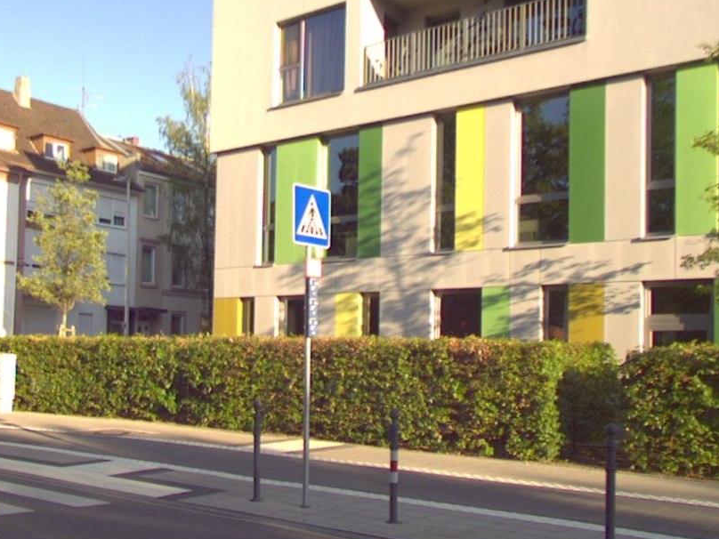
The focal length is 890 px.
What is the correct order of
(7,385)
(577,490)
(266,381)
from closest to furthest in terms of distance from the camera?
(577,490) < (266,381) < (7,385)

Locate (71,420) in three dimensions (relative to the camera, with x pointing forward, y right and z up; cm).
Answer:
(1863, -630, -322)

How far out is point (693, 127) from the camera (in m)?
17.1

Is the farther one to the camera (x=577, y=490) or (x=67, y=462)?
(x=67, y=462)

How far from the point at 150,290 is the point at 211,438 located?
3408cm

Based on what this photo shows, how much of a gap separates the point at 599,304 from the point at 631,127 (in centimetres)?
319

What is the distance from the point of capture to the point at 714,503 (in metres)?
10.4

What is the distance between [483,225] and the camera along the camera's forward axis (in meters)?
19.1

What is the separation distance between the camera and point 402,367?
15247mm

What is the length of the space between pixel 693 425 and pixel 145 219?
39.9m

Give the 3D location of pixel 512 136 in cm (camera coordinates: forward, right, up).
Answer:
(1899, 295, 257)

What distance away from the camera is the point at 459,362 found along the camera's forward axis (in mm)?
14917

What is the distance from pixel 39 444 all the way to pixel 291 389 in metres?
4.61

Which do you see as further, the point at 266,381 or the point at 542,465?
the point at 266,381

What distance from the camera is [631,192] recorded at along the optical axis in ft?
57.6

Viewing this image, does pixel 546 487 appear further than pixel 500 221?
No

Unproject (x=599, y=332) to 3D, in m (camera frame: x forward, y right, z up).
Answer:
(17.61, 4.34, -1.16)

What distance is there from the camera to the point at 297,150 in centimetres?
2178

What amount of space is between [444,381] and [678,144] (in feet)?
20.8

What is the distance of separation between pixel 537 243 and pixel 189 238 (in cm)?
3570

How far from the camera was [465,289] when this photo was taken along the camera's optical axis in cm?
1930

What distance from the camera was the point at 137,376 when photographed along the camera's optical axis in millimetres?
18243

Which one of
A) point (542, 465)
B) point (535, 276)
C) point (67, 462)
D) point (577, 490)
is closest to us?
point (577, 490)
